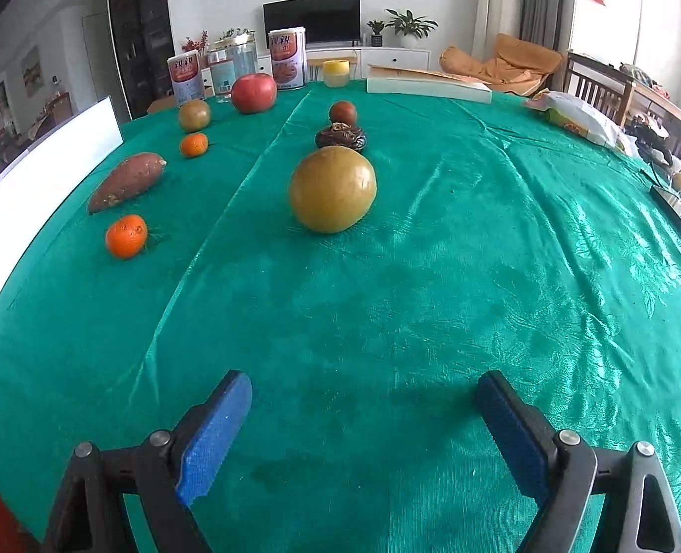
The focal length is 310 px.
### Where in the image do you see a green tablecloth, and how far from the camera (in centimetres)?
column 457, row 296, 14.3 cm

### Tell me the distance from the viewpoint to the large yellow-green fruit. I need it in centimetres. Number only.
15.2

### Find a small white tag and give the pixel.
small white tag not visible

